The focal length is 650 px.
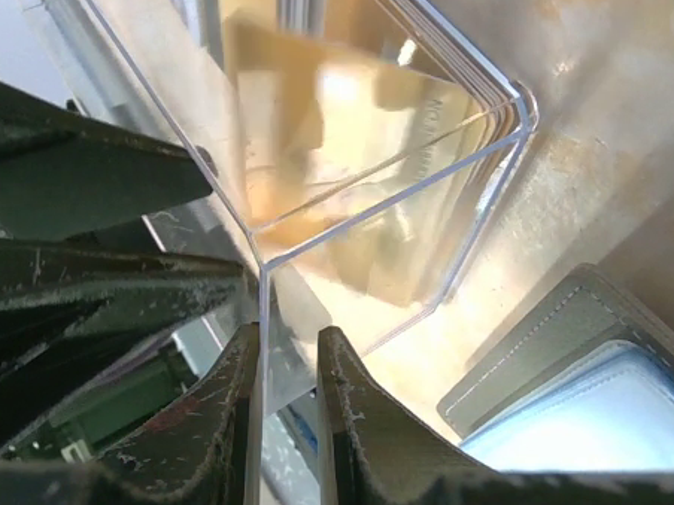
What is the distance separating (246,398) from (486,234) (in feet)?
0.273

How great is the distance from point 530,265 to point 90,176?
108mm

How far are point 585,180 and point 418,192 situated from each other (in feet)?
0.117

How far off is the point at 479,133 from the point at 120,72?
1.400ft

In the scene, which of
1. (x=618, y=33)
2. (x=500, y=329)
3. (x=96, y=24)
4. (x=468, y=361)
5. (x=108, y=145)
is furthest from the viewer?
(x=96, y=24)

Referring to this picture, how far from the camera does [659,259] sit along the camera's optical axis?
0.381ft

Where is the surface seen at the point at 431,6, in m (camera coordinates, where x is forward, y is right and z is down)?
(0.136, 0.020, -0.052)

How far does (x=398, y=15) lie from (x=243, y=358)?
0.262ft

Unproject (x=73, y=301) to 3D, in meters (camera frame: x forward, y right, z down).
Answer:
(0.134, -0.056, 0.010)

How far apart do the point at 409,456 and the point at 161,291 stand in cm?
8.5

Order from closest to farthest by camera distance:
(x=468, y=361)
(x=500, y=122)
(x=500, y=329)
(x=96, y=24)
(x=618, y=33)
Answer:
(x=618, y=33) → (x=500, y=122) → (x=500, y=329) → (x=468, y=361) → (x=96, y=24)

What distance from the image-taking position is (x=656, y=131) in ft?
0.344

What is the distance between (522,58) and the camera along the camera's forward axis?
122 millimetres

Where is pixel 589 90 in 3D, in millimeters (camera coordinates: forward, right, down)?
(112, 43, -28)

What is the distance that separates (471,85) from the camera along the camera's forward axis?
0.425 ft

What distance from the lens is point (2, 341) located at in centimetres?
13.4

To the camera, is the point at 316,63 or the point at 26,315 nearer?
the point at 26,315

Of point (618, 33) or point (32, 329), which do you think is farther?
point (32, 329)

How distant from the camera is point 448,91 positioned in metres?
0.133

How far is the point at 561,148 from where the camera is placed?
0.124 m

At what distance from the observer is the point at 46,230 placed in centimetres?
16.6

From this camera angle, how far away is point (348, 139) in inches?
6.18

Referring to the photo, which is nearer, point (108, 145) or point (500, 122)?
point (500, 122)
